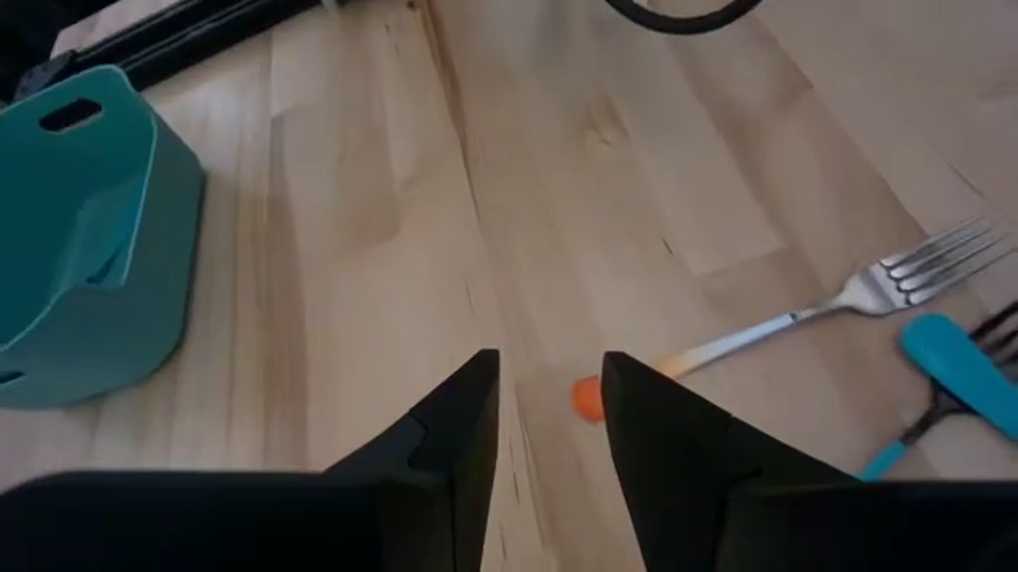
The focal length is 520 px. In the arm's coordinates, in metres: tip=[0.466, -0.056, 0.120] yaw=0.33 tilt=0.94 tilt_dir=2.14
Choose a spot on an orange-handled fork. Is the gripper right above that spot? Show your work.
Orange-handled fork: at (773, 326)
Spot straight below the gripper: (632, 485)
Error right in the image ≈ 0.066 m
Error up in the image ≈ 0.056 m
Image right, in the arm's axes = (cos(yaw), sin(yaw)) = (cos(0.33), sin(0.33)) = (0.946, 0.324)
Image up, in the arm's axes = (-sin(yaw), cos(yaw)) = (-0.324, 0.946)
Move = error right · image right + error up · image up = 0.066 · (0.946, 0.324) + 0.056 · (-0.324, 0.946) = (0.044, 0.074) m
Target = tip + move = (0.466, -0.056) + (0.044, 0.074) = (0.510, 0.018) m
Length of the move = √(0.044² + 0.074²) = 0.086 m
Lined up (within 0.02 m)? 0.086 ≥ 0.02, so no
